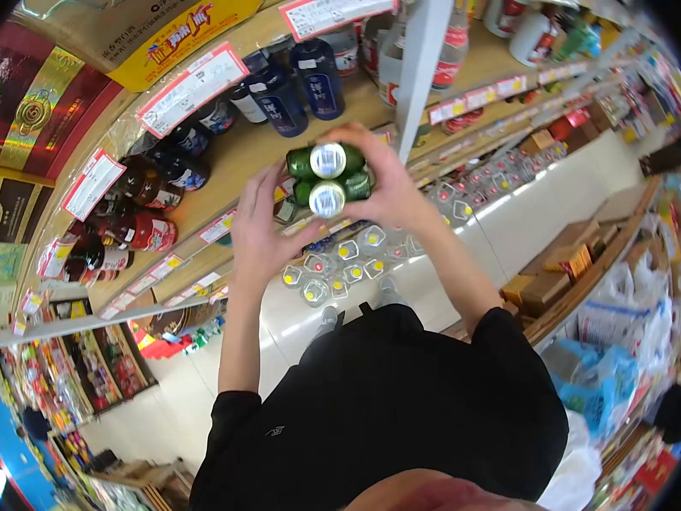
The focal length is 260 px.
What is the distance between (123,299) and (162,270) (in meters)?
0.167

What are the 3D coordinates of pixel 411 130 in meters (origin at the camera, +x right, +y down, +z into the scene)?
(0.128, -0.221, 0.418)

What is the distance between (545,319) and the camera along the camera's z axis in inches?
34.19

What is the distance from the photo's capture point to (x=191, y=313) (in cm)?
104.7

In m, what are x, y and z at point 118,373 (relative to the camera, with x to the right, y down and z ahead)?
(-2.041, 1.093, 1.594)

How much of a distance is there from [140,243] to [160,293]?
528mm

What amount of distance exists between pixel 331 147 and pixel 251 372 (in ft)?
1.257

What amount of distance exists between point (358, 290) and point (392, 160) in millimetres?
1281

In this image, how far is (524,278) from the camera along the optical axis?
4.570 ft

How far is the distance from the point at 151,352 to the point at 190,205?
142.8 centimetres

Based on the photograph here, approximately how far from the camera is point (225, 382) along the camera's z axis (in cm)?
37.9

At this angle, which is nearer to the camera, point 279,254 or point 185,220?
point 279,254

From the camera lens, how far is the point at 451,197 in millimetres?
1336

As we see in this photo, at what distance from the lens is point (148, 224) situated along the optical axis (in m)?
0.361

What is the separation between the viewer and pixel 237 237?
1.104 feet

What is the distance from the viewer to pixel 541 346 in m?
0.801

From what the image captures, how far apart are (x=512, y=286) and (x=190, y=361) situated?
230.3 centimetres

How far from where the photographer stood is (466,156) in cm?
98.0

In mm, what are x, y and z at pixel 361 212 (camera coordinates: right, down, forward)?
(24, -49, 301)
